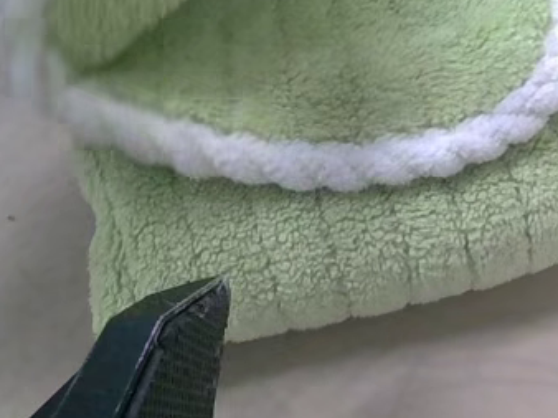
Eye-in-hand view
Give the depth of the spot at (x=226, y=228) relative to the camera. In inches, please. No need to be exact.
5

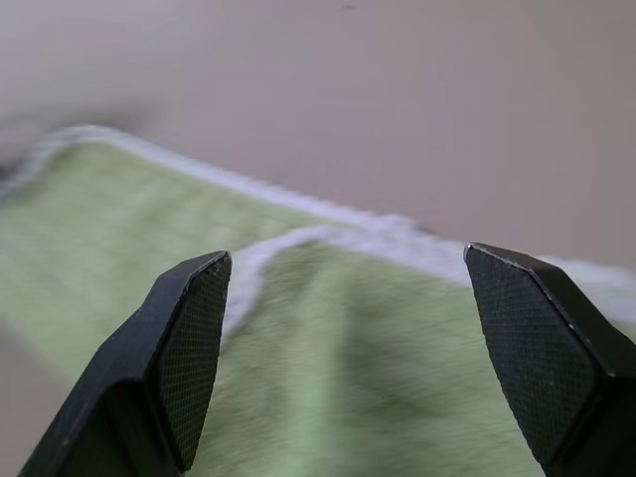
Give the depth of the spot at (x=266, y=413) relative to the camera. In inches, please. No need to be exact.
5

